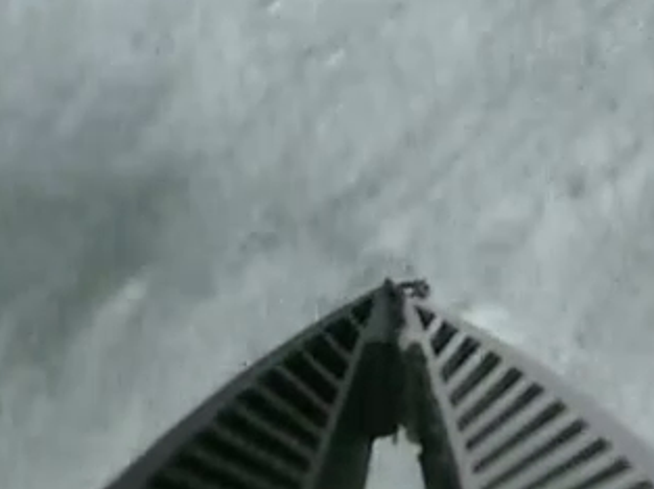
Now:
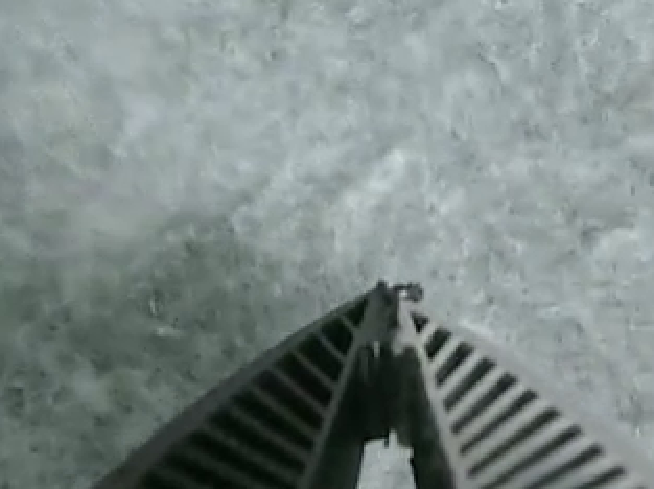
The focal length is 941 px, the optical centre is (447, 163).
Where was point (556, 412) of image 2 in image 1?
on the gripper
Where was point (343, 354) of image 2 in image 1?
on the gripper
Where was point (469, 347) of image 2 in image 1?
on the gripper
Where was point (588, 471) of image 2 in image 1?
on the gripper
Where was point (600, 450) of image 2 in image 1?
on the gripper
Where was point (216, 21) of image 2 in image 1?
out of view
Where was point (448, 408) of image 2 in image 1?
on the gripper
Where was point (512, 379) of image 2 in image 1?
on the gripper
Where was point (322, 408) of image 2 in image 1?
on the gripper
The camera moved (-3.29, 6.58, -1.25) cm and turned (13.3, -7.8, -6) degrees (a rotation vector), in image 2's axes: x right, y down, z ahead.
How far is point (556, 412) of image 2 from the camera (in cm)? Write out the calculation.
In image 1: it moves with the camera, so can't triangulate
Depth by eye ≈ 10.1 cm
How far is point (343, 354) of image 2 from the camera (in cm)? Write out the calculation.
In image 1: it moves with the camera, so can't triangulate
Depth by eye ≈ 12.2 cm
